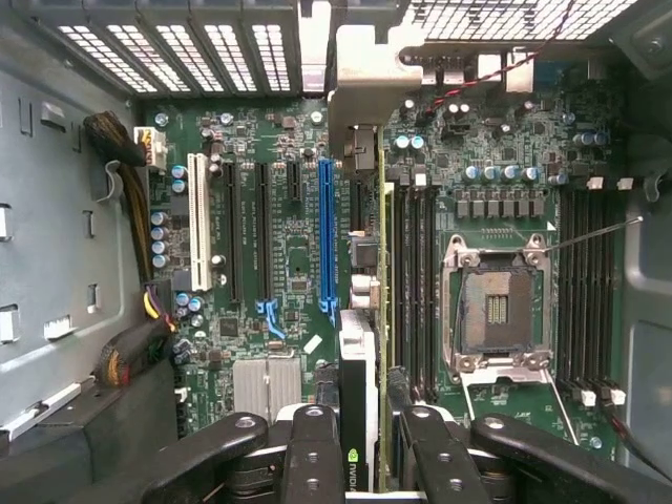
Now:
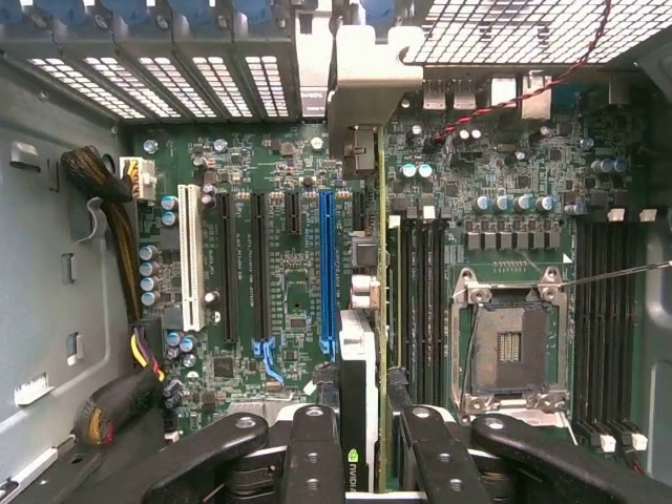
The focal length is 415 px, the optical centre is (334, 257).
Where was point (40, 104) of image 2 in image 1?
[65, 71]
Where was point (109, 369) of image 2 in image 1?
[124, 322]
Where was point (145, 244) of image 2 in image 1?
[156, 210]
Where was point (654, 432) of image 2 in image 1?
[633, 387]
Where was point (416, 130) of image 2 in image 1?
[408, 104]
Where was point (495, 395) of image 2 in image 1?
[483, 354]
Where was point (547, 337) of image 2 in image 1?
[532, 300]
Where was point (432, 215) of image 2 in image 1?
[423, 183]
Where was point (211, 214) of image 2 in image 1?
[218, 183]
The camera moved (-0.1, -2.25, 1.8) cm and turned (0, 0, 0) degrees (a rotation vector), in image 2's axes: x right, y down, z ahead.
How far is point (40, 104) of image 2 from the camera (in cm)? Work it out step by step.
In image 1: (65, 71)
Lens distortion: small
Corrected for the turn = (65, 71) rotated by (0, 0, 0) degrees = (65, 71)
Parallax in y = 71 - 104 = -33 px
Pixels from centre = 71 - 257 = -186 px
Depth = (focal length * move down - pixels from centre * move ahead) / parallax = (415 * (-2.25) - (-186) * 1.8) / (-33) = (-933.75 - (-334.8)) / (-33) = -598.95 / (-33) = 18.2 cm
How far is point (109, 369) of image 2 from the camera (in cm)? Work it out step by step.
In image 1: (124, 322)
Lens distortion: small
Corrected for the turn = (124, 322) rotated by (0, 0, 0) degrees = (124, 322)
Parallax in y = 322 - 369 = -47 px
Pixels from centre = 322 - 257 = 65 px
Depth = (focal length * move down - pixels from centre * move ahead) / parallax = (415 * (-2.25) - 65 * 1.8) / (-47) = (-933.75 - 117) / (-47) = -1050.75 / (-47) = 22.4 cm
